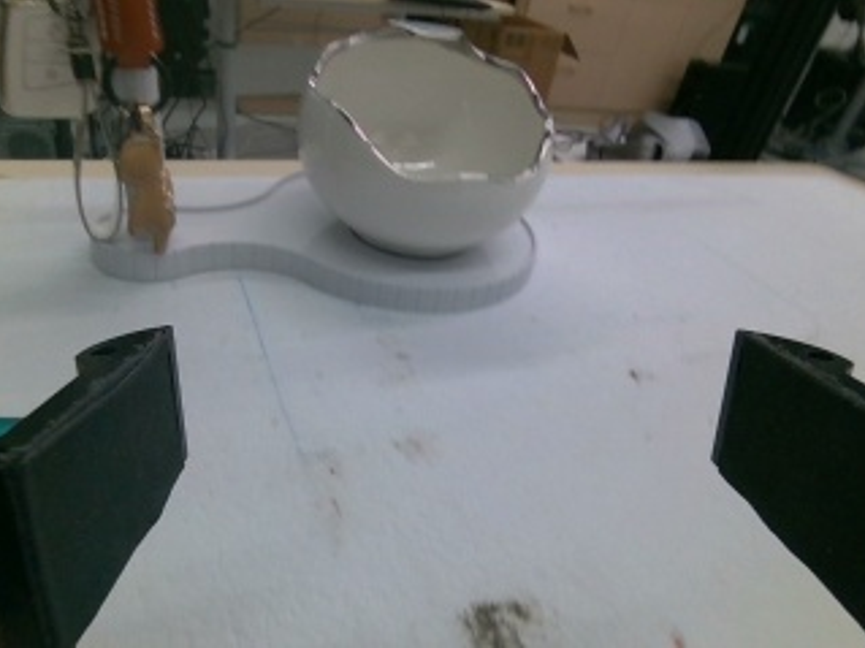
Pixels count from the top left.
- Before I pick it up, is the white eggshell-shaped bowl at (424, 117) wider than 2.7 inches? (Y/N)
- Y
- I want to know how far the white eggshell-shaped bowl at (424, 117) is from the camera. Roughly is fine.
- approx. 0.36 meters
